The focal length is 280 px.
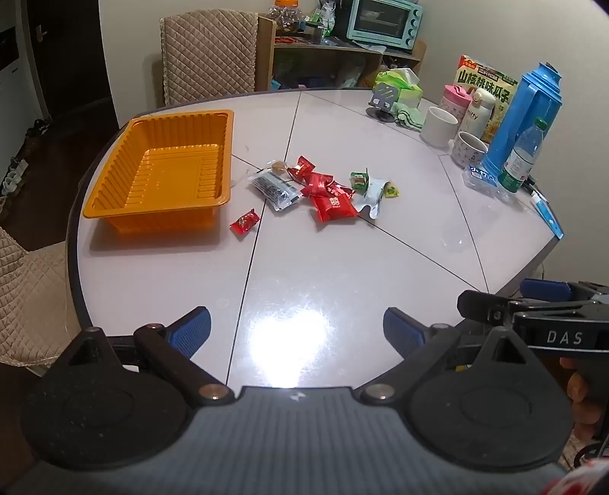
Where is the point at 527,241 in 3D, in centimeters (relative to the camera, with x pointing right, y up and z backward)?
(52.4, -0.1, -48.8)

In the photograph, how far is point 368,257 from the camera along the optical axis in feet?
1.343

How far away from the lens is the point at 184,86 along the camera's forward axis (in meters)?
1.087

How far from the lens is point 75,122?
1935 millimetres

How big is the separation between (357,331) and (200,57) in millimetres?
1264

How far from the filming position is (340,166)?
0.541 m

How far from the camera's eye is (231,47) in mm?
1043

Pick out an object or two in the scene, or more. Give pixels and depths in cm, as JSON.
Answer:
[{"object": "teal oven", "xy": [385, 25], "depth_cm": 114.0}, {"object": "snack box", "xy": [506, 87], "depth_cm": 58.2}]

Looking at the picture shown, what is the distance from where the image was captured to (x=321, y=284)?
37.3 centimetres

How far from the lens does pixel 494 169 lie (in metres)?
0.612

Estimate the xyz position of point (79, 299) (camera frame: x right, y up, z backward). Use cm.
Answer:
(-30.3, -8.2, -30.5)

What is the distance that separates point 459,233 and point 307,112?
1.527ft

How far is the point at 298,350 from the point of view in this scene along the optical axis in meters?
0.314

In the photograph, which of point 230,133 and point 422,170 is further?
point 422,170

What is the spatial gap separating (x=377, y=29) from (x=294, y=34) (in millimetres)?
448

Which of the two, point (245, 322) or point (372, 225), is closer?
point (245, 322)

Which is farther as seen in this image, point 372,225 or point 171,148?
point 171,148

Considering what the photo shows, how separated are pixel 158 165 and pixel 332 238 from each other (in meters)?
0.353
